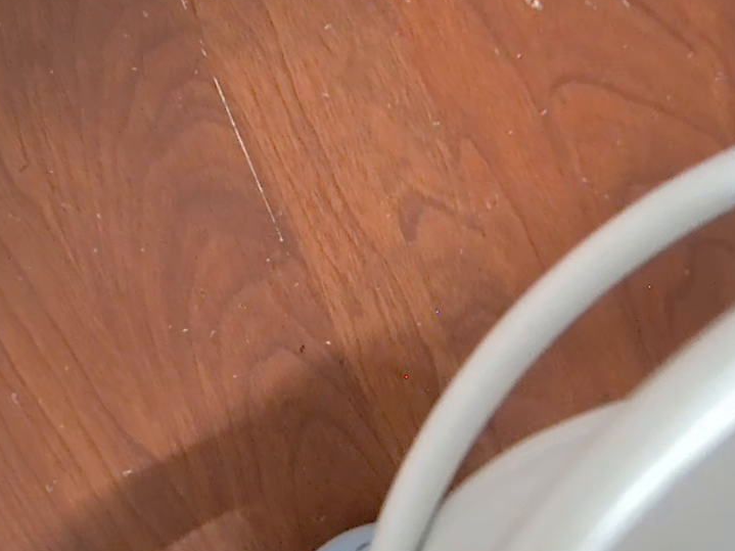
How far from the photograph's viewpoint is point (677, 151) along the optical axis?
230 millimetres

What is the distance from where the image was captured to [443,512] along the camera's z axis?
0.300ft

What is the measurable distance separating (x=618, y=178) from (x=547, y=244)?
32 millimetres

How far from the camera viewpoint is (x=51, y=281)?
8.86 inches

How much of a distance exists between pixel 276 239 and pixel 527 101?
0.304ft

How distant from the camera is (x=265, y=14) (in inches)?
8.73

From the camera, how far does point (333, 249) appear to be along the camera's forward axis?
22.8 cm

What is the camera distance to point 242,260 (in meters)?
0.23

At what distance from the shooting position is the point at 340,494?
0.768ft

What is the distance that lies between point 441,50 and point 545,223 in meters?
0.06

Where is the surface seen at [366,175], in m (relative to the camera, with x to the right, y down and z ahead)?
(0.000, -0.030, 0.227)

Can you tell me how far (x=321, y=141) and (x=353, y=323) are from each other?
57 mm

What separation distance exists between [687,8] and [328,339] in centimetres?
15.6

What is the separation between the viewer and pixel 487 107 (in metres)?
0.23

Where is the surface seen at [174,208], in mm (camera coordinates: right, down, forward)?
(-62, -20, 225)

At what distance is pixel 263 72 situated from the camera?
223 mm

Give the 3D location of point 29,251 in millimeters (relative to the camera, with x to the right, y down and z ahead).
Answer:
(-108, -7, 224)

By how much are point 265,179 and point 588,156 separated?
0.351 feet
